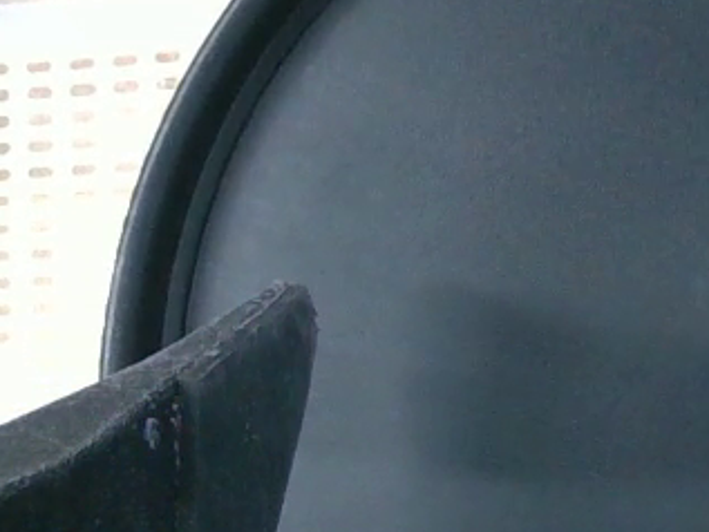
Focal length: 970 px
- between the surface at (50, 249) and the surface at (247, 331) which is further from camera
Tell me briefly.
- My answer is the surface at (50, 249).
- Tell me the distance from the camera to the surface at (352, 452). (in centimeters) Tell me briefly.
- I'd say 18.3 cm.
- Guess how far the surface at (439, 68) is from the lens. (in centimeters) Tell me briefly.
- Estimated at 18.0 cm.
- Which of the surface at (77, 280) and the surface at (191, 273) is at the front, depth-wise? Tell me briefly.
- Should be the surface at (191, 273).
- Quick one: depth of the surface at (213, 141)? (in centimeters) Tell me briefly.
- It's about 18.9 cm away.
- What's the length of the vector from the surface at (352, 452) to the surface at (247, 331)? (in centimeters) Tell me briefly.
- Close to 6.2 cm.
